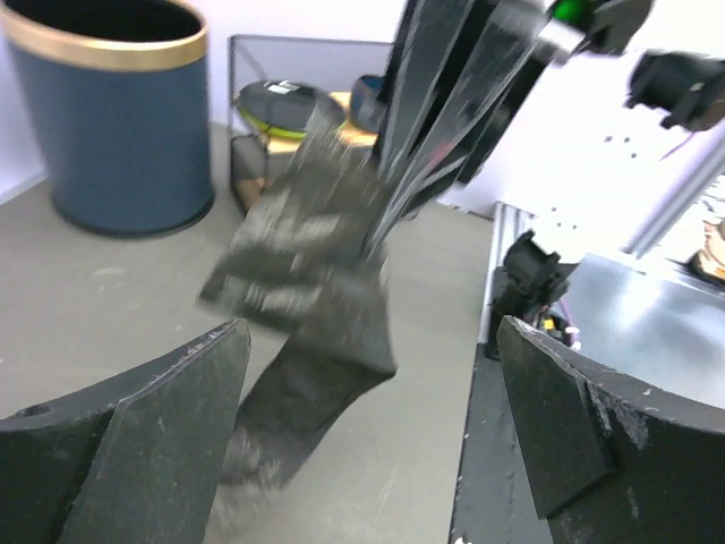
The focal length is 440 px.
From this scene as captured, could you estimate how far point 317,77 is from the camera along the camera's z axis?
68.8 centimetres

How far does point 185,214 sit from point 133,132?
0.509ft

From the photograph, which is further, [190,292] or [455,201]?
[455,201]

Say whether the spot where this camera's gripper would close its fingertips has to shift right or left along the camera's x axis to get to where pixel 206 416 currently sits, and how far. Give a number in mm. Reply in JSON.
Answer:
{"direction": "left", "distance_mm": 42}

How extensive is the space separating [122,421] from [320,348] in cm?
13.9

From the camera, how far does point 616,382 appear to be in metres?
0.090

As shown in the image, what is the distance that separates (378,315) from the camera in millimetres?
231

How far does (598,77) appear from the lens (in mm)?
728

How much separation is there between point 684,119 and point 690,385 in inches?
16.83

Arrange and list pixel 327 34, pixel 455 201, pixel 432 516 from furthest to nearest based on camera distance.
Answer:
pixel 455 201 > pixel 327 34 > pixel 432 516

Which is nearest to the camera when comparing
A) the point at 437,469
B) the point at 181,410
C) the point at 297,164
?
the point at 181,410

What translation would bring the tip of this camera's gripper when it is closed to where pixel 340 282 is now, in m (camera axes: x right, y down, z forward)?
(-0.013, -0.015, 0.050)

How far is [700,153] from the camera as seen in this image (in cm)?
75.6

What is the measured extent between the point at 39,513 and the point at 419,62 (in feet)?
0.651

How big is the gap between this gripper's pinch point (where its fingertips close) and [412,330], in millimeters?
489

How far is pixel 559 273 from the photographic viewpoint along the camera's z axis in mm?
576

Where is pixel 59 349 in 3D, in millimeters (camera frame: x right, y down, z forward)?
(-349, 87, 494)

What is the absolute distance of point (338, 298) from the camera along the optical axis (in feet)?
0.655

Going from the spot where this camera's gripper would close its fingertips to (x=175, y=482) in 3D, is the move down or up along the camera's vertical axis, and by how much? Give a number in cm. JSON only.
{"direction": "down", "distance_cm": 2.7}

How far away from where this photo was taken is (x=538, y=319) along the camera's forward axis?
689 millimetres

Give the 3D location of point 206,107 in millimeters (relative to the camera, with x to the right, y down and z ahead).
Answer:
(-223, -228, 607)

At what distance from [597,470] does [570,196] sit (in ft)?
2.903

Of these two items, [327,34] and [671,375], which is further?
[327,34]

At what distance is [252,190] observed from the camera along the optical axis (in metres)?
0.667

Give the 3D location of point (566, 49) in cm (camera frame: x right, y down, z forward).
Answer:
(8.8, -9.9, 19.4)

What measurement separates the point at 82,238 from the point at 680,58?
0.760m

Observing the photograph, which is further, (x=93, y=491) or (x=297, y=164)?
(x=297, y=164)
